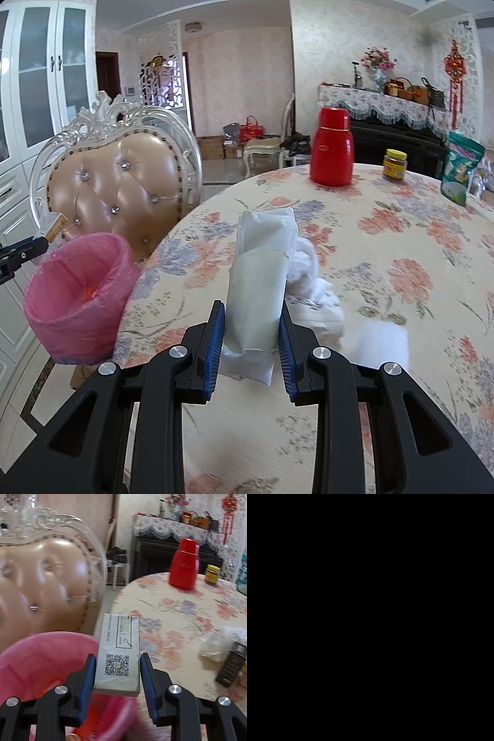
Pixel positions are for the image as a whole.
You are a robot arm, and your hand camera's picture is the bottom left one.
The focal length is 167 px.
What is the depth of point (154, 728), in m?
0.20
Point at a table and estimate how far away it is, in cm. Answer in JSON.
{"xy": [186, 613], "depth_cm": 52.5}
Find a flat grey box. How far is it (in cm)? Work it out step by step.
Location: (119, 653)
Edge pixels: (97, 653), (140, 657)
Size in the image = √((140 − 97)² + (657 − 653)²) = 43 px
True size ≈ 3.1 cm
Distance = focal length × true size / size in the image = 167 × 3.1 / 43 = 12.0 cm
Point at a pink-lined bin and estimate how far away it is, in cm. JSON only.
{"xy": [32, 656], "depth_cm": 30.1}
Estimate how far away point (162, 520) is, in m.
2.13
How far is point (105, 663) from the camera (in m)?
0.12
